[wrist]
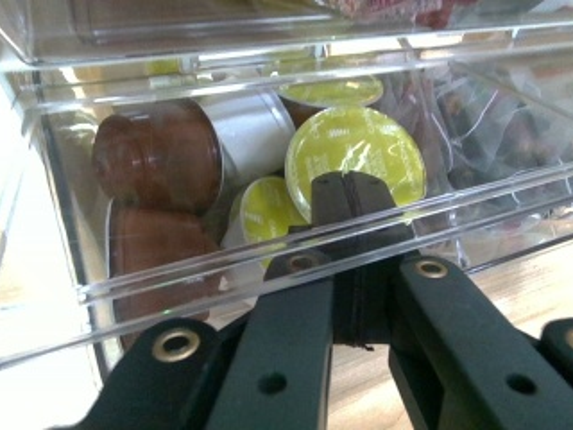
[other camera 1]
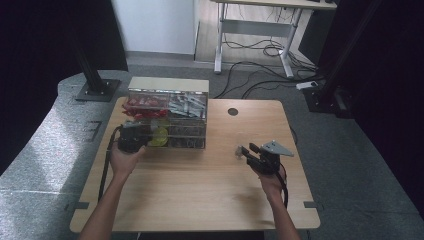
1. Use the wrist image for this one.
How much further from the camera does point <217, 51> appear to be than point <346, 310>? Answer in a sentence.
The distance from the camera to point <217, 51> minus the distance to point <346, 310> comes out to 0.040 m.
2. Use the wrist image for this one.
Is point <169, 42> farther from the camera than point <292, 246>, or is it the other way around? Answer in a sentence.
Comparing point <169, 42> with point <292, 246>, the object at greater depth is point <169, 42>.
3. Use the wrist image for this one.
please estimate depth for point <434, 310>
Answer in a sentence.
From where the picture was taken, point <434, 310> is about 0.062 m away.
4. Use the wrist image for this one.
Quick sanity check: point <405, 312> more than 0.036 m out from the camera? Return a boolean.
True
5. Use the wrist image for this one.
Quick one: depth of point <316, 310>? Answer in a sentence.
The camera sees point <316, 310> at a depth of 0.066 m.
